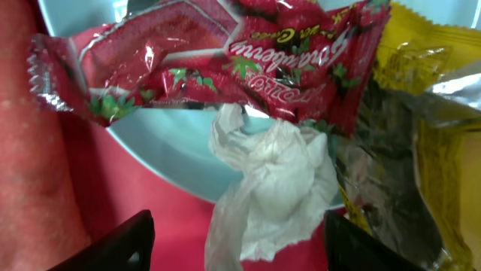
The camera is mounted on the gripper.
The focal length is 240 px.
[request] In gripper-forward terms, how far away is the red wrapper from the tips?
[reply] Approximately 1.9 cm
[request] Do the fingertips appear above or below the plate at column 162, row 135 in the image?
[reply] Below
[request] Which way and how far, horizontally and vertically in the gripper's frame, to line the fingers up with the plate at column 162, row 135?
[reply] Left by 3.4 cm, up by 2.5 cm
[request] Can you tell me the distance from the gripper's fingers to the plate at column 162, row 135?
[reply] Approximately 4.9 cm
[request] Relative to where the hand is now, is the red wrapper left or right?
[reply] Right
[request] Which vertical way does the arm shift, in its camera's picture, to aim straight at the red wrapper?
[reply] Up
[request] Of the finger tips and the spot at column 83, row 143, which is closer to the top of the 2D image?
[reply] The spot at column 83, row 143
